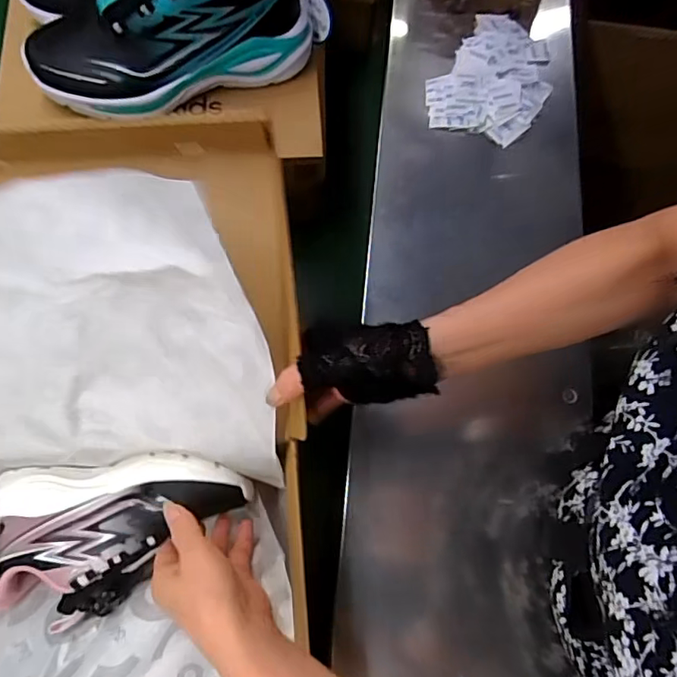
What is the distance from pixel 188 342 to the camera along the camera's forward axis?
39.4 cm

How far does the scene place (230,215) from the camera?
0.434m

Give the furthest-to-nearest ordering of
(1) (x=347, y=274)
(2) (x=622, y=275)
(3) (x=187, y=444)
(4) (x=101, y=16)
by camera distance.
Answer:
(1) (x=347, y=274)
(4) (x=101, y=16)
(3) (x=187, y=444)
(2) (x=622, y=275)

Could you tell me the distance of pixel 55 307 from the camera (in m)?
0.387

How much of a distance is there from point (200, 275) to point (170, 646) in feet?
0.898

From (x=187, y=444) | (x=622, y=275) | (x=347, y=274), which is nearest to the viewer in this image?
(x=622, y=275)

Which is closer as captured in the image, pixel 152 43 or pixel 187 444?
pixel 187 444

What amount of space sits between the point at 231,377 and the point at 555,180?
0.440 m

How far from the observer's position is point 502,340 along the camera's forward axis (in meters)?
0.382

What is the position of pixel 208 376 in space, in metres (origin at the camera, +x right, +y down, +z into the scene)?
(-0.100, 0.029, 0.398)

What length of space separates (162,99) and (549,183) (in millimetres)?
419

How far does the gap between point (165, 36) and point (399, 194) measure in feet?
0.914

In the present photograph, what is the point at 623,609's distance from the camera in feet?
0.803

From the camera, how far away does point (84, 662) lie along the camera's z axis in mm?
389

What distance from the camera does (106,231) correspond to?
0.378 m

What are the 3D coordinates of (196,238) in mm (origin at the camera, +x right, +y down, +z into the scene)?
(-97, -67, 357)

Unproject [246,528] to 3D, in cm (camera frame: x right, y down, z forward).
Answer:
(-7.6, 15.8, 42.3)

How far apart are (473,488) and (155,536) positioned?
15.98 inches

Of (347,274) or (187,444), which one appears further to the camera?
(347,274)

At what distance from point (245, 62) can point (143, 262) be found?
0.807ft

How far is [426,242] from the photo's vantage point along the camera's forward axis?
588mm

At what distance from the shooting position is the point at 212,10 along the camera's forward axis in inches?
17.82
